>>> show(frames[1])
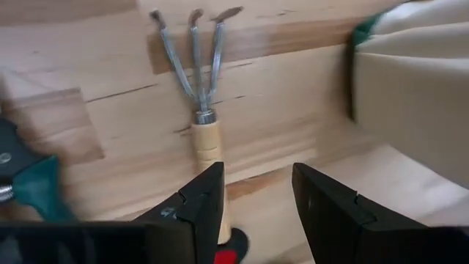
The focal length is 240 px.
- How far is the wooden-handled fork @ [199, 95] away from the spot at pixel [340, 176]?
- 16.3 centimeters
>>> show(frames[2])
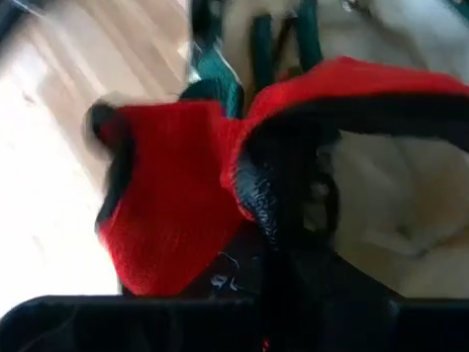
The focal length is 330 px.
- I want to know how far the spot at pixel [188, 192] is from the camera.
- 11.3 centimeters
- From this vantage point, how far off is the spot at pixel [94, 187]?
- 38.4 centimeters
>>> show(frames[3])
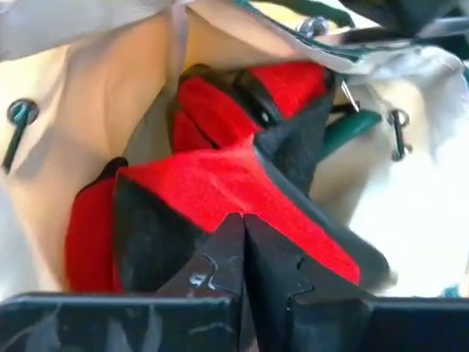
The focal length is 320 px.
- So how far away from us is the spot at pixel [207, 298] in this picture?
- 3.6 centimeters
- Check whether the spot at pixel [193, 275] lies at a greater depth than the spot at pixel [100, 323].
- yep
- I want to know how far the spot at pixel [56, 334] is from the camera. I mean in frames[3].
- 3.4 centimeters
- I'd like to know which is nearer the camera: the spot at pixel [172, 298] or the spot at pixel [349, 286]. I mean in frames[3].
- the spot at pixel [172, 298]
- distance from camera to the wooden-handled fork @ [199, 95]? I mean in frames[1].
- 15.8 centimeters
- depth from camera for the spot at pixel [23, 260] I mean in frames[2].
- 42.1 centimeters
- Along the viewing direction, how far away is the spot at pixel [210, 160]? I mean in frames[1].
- 16.8 centimeters
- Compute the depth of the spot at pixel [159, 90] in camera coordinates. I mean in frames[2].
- 35.7 centimeters
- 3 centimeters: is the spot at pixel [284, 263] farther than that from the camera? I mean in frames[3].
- yep
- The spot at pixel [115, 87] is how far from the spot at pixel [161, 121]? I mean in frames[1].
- 3.4 centimeters
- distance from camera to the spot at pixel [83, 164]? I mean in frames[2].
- 39.4 centimeters
